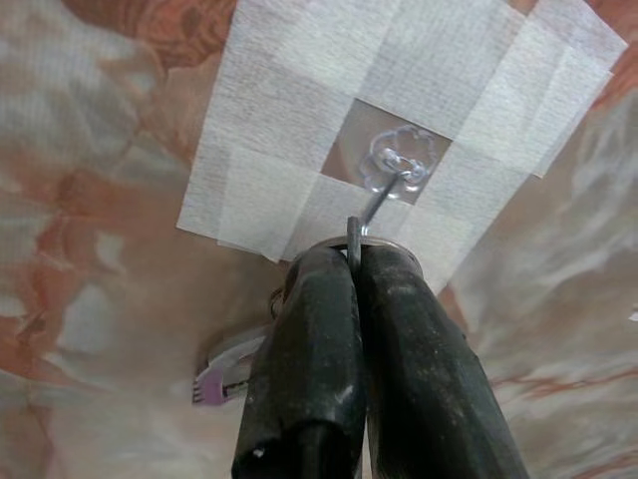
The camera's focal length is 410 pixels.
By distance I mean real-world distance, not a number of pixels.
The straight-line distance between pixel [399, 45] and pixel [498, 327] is 12 cm.
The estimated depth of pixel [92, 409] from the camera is 16 cm.
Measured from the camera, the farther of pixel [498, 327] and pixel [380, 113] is pixel [498, 327].
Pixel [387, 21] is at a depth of 9 cm.
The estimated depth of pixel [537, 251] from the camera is 14 cm.
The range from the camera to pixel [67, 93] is 9 cm.
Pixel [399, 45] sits 9 cm from the camera.
